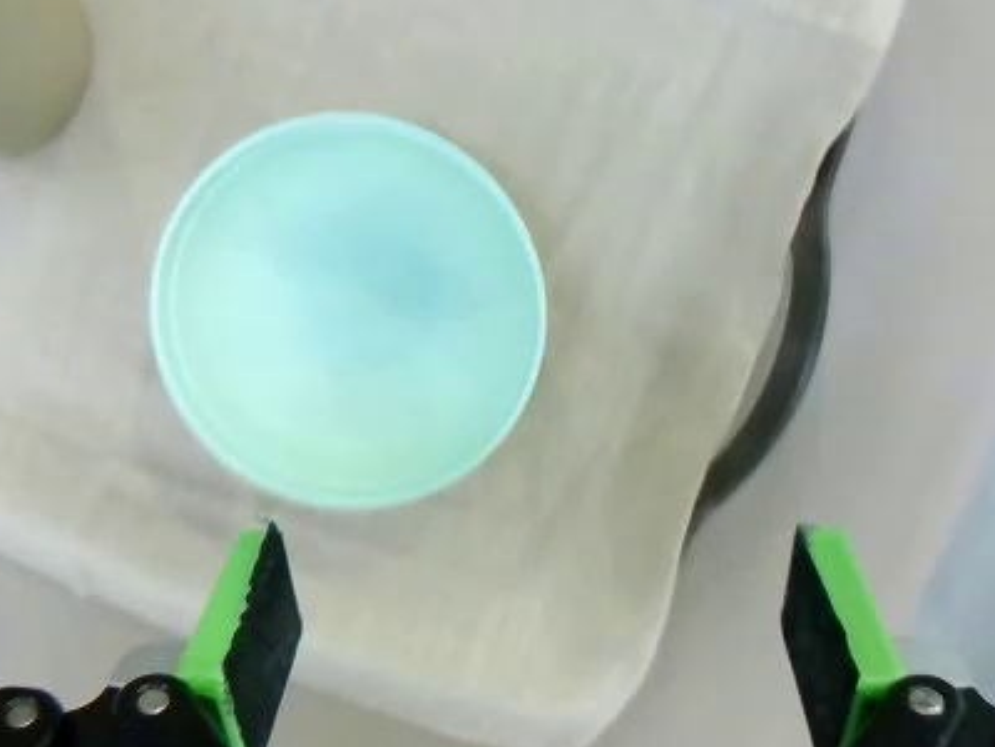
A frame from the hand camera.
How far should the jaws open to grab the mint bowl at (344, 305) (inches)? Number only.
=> 4.5
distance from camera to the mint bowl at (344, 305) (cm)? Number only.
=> 27.0
